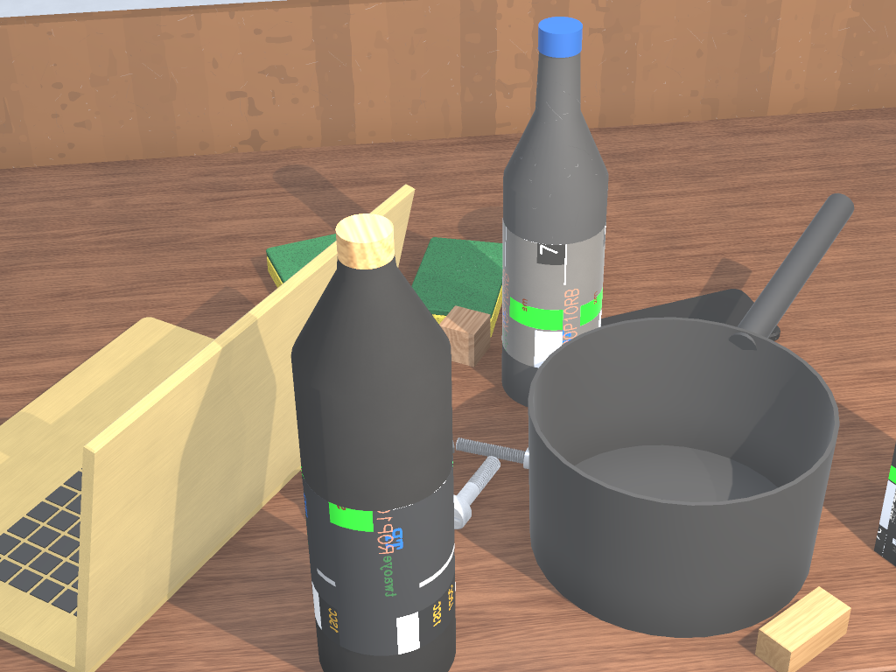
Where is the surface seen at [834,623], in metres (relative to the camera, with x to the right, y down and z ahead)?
(0.243, 0.180, 0.931)

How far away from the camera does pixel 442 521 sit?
2.805 ft

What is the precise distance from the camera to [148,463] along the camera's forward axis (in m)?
0.855

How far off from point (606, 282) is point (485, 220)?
15.0 centimetres

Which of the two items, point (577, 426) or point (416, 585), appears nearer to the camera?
point (416, 585)

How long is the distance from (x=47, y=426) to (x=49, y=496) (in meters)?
0.084

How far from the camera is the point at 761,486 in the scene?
1.065 metres

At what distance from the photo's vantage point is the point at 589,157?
41.12 inches

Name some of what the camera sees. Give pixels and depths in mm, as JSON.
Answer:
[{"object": "pot", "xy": [688, 446], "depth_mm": 1101}, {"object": "bottle", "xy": [552, 218], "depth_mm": 1049}]

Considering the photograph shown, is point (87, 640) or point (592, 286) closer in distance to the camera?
point (87, 640)

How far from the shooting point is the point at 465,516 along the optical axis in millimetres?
1028

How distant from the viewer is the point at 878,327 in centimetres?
123.3

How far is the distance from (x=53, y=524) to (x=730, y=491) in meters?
0.477

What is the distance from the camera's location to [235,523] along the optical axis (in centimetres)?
102.8

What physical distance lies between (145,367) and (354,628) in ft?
1.264

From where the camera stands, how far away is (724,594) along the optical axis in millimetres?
930

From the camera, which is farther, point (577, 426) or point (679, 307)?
point (679, 307)

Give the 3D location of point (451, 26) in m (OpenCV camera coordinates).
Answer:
(0.003, -0.304, 1.456)
